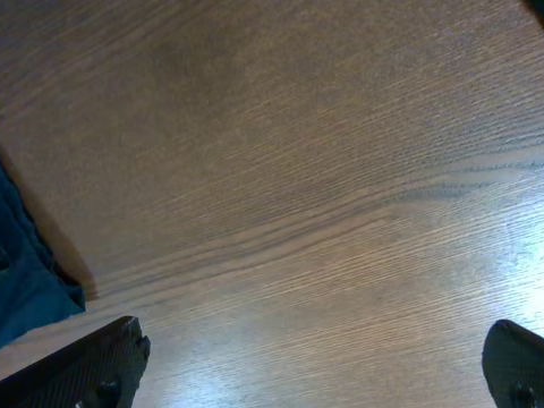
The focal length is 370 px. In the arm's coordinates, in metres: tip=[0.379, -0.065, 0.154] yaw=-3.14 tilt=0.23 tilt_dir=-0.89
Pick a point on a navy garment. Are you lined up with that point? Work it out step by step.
Navy garment: at (16, 295)
Spot straight below the gripper: (350, 195)
Error right in the image ≈ -0.287 m
Error up in the image ≈ -0.101 m
Image right, in the arm's axes = (cos(yaw), sin(yaw)) = (cos(-3.14), sin(-3.14)) = (-1.000, -0.002)
Image up, in the arm's axes = (-sin(yaw), cos(yaw)) = (0.002, -1.000)
Move = error right * image right + error up * image up = -0.287 * (-1.000, -0.002) + (-0.101) * (0.002, -1.000) = (0.287, 0.102) m
Target = tip + move = (0.379, -0.065) + (0.287, 0.102) = (0.666, 0.037) m
Length of the move = sqrt(0.287^2 + 0.102^2) = 0.305 m
Lined up (within 0.02 m)? 0.305 >= 0.02, so no
